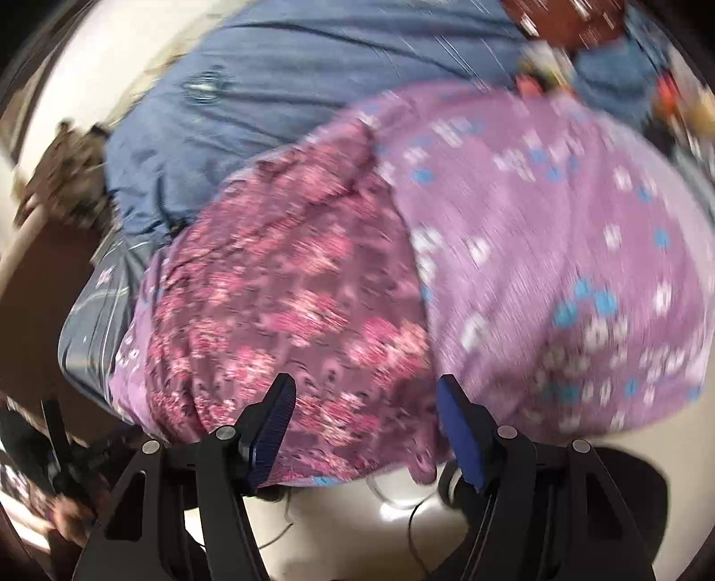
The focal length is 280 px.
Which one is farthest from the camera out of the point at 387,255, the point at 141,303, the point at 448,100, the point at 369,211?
the point at 141,303

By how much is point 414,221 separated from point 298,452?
10.09 inches

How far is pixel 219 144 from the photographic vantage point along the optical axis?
483mm

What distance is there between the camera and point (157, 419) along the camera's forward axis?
293 millimetres

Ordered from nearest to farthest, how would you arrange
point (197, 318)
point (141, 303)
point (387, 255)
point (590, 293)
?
point (590, 293) → point (387, 255) → point (197, 318) → point (141, 303)

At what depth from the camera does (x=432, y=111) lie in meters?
0.356

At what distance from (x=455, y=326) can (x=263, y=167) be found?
20.00 inches

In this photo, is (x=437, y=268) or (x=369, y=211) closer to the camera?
(x=437, y=268)

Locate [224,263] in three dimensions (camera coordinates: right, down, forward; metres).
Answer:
(-0.190, -0.058, 0.340)

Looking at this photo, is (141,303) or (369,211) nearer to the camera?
(369,211)

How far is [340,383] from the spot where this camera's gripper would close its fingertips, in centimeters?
9.4

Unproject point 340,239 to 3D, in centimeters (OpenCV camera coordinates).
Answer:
(-2.2, -6.7, 27.1)

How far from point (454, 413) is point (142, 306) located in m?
0.641

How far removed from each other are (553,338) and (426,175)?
21.0 cm

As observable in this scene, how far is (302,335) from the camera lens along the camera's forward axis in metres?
0.242

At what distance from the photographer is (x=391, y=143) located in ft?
1.140

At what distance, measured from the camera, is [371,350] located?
21.3cm

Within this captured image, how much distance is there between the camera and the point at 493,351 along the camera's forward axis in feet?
0.566

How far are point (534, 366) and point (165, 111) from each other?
0.851m

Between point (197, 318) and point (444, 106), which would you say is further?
point (444, 106)

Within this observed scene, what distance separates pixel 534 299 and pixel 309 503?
0.673 meters

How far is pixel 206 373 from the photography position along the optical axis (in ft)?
0.881

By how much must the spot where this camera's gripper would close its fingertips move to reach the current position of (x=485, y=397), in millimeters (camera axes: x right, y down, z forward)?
(84, 27, 41)

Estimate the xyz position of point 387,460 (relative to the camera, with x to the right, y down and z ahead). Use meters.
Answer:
(0.024, 0.151, 0.239)

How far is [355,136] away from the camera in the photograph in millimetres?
367

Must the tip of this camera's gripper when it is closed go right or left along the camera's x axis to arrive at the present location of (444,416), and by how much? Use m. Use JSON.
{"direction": "right", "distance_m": 0.031}

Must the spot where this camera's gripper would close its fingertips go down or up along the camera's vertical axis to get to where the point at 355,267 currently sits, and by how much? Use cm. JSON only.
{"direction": "up", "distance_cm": 7.1}
